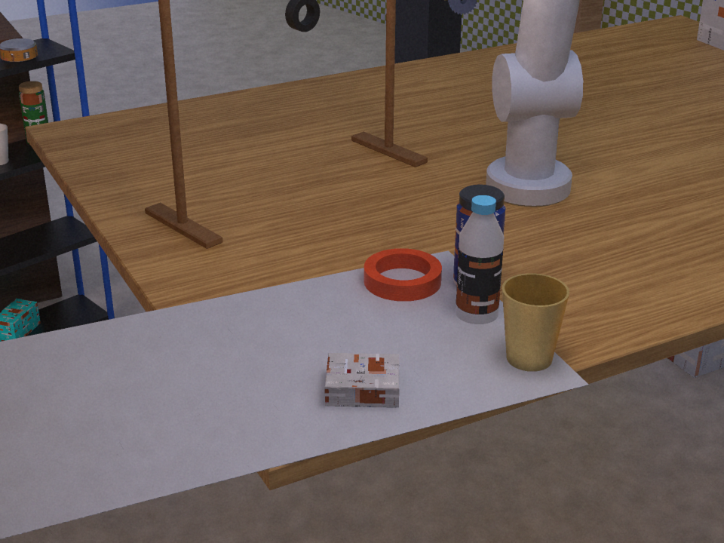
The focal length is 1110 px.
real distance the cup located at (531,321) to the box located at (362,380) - 0.21 m.
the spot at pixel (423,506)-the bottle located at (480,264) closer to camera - The bottle located at (480,264).
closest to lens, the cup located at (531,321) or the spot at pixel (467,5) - The cup located at (531,321).
